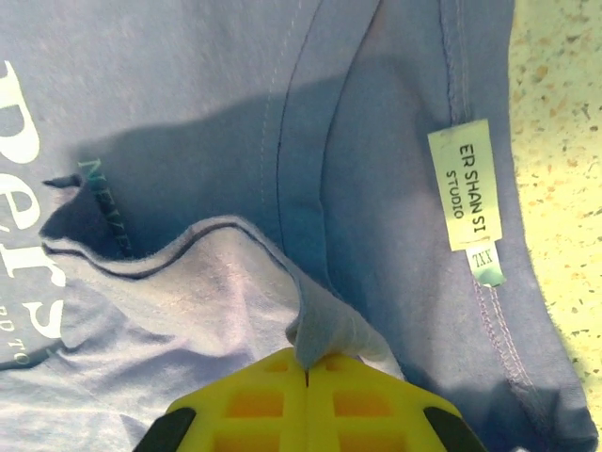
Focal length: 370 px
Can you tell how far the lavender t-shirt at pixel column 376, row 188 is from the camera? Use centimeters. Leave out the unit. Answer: 12.9
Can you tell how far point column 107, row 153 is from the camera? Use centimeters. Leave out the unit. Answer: 14.4
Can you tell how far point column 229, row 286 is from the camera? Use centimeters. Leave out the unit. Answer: 13.9
